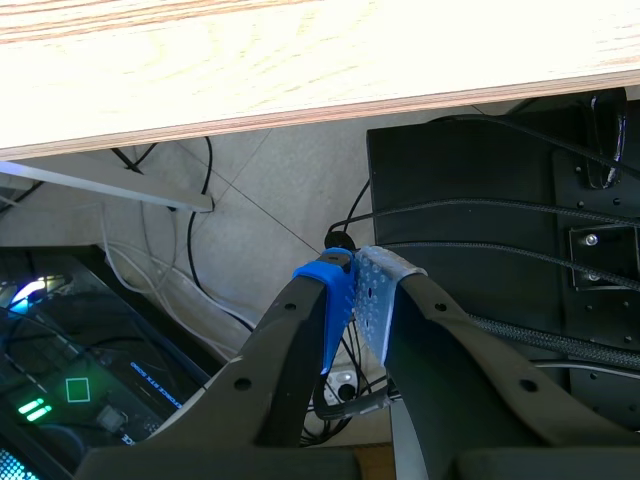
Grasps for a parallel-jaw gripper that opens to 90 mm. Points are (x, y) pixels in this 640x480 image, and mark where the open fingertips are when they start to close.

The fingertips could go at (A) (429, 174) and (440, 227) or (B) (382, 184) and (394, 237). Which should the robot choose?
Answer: B

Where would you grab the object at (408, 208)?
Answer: [[392, 195], [397, 224]]

